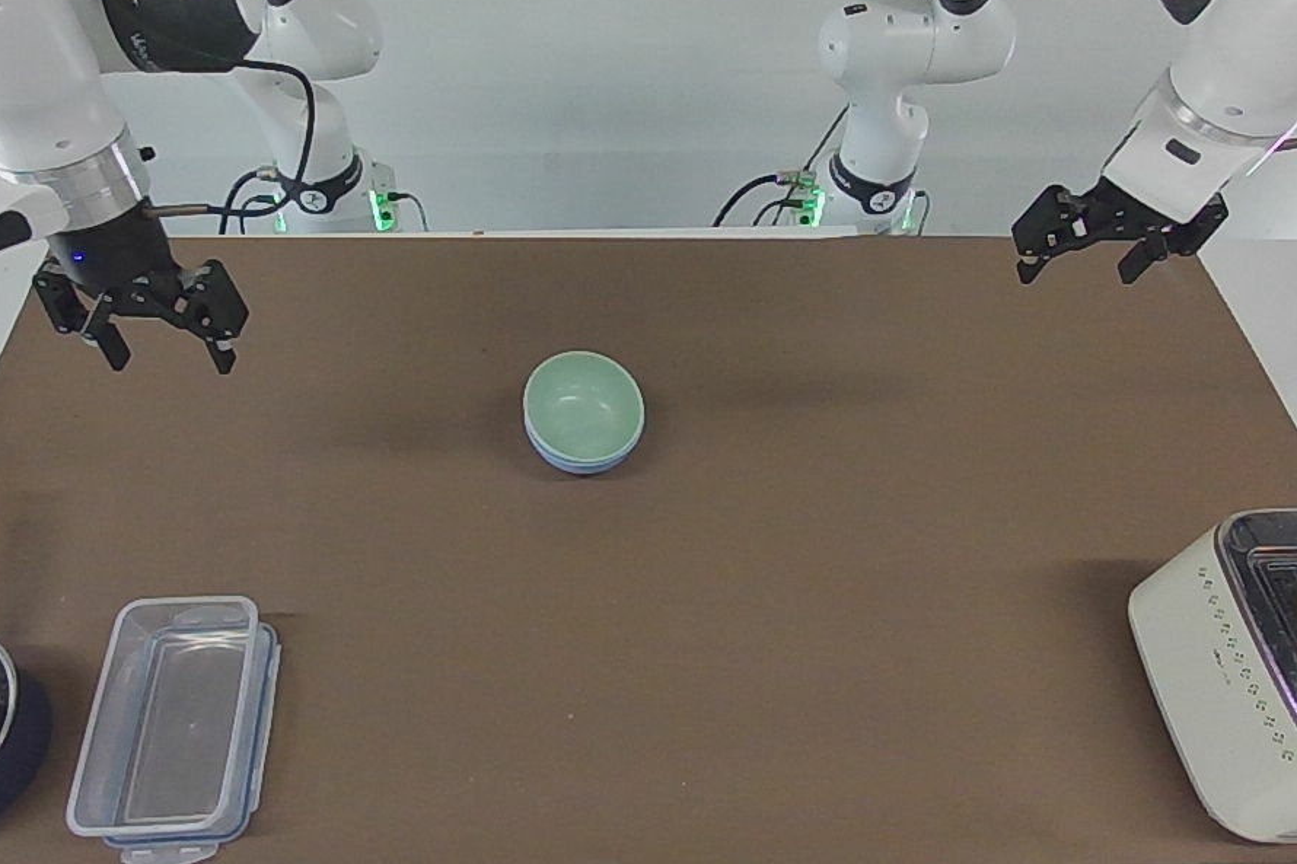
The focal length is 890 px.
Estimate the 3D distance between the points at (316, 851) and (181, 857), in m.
0.117
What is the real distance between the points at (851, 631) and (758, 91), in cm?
123.7
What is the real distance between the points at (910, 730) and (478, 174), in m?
1.469
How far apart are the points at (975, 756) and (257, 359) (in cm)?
91.2
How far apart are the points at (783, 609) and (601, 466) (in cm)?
24.4
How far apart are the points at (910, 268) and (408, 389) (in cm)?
68.8
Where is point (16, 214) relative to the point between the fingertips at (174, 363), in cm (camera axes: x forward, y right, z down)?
-18.1, -1.5, -8.6
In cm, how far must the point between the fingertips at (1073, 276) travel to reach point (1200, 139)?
20.9
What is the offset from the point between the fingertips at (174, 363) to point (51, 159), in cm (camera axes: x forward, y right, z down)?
-19.1, 1.4, -11.8
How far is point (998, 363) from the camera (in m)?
1.129
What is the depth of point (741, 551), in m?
0.971
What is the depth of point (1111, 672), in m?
0.899
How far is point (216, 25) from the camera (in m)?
0.589
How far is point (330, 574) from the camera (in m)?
0.945
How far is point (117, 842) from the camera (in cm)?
78.6
